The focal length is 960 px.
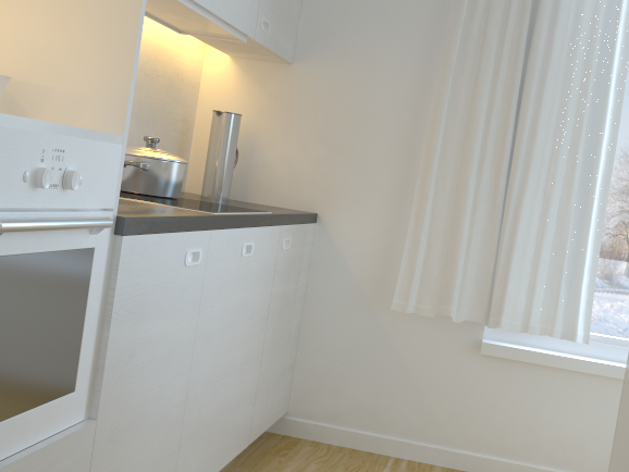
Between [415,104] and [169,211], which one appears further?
[415,104]

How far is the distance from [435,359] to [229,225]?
1.45m

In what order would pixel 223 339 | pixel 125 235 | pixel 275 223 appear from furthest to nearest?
1. pixel 275 223
2. pixel 223 339
3. pixel 125 235

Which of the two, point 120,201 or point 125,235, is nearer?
point 125,235

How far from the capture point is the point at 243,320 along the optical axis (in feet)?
10.3

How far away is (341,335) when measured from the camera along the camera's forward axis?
4.03m

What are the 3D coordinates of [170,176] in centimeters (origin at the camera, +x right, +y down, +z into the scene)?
(-47, -20, 320)

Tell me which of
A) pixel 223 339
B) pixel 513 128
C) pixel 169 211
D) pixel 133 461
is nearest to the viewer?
pixel 133 461

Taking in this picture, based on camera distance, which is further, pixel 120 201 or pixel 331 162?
pixel 331 162

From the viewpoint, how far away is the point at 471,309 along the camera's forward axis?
3.82m

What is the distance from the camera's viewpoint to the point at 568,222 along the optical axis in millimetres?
3718

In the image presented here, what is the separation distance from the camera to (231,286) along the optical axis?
295cm

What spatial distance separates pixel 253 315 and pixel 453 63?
1.35 m

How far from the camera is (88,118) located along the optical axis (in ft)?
6.79

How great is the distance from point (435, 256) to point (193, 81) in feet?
4.08

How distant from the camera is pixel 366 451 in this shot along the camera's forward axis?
401 cm

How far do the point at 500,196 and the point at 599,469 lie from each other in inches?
46.0

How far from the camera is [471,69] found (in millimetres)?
3830

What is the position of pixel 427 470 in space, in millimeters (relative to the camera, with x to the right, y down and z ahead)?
(455, 946, 3864)

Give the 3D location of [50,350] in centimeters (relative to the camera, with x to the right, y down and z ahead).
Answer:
(-51, 22, 188)

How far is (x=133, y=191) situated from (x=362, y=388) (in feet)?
4.59

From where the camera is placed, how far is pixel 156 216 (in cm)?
225

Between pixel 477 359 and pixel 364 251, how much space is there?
641mm
